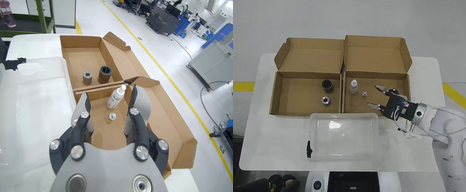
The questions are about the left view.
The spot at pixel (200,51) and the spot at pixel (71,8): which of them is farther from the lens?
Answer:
spot at pixel (200,51)
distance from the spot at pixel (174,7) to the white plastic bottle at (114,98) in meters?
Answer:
4.06
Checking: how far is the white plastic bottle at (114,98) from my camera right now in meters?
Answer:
0.29
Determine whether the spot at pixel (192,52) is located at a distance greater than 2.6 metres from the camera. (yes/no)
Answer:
yes
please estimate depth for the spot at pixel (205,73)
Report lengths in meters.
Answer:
2.06
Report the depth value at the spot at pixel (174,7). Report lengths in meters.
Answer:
2.50
